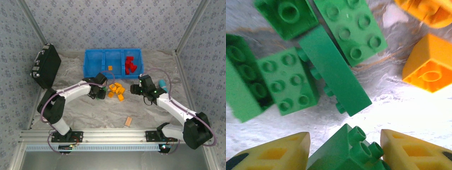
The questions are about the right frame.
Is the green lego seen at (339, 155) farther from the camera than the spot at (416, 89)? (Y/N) N
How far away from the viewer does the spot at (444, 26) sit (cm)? roughly 11.2 centimetres
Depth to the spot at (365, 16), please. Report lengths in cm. roughly 9.9 centimetres
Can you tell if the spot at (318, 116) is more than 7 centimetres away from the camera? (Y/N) Y
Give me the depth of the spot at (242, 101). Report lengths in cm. roughly 10.0 centimetres
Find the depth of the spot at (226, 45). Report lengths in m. roughly 0.103 metres
